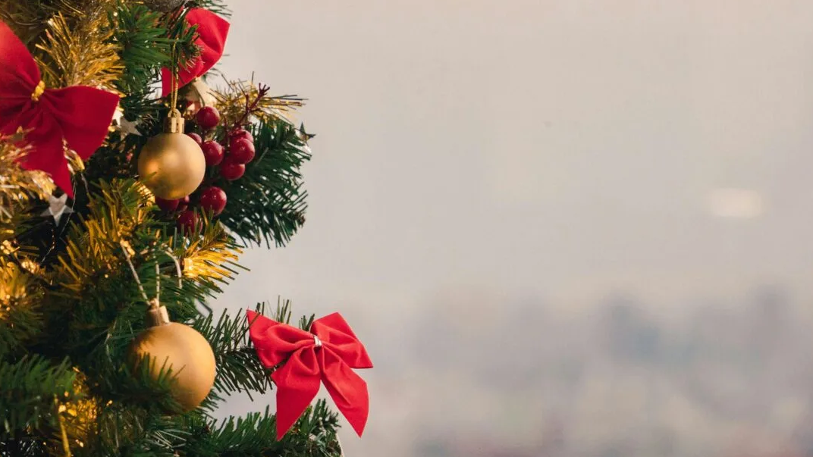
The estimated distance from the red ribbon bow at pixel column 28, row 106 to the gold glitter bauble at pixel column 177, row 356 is 16 centimetres.
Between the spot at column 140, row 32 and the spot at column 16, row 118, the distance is 11 centimetres.
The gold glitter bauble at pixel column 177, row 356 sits 104 centimetres from the camera.
